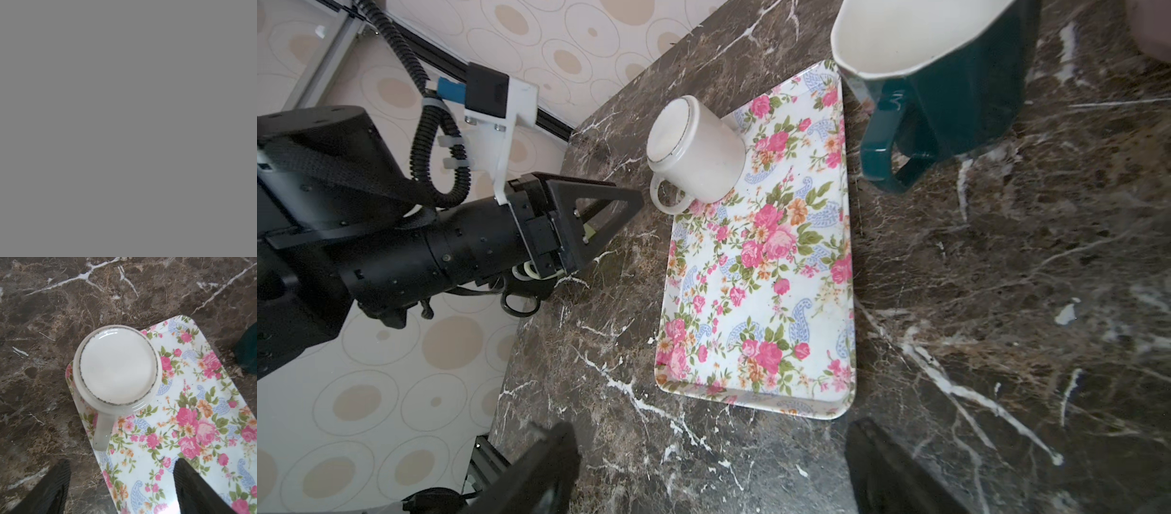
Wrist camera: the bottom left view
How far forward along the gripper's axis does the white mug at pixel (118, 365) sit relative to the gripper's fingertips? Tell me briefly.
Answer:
Around 59 millimeters forward.
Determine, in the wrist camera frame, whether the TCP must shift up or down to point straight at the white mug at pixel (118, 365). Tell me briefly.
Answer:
Nudge it up.
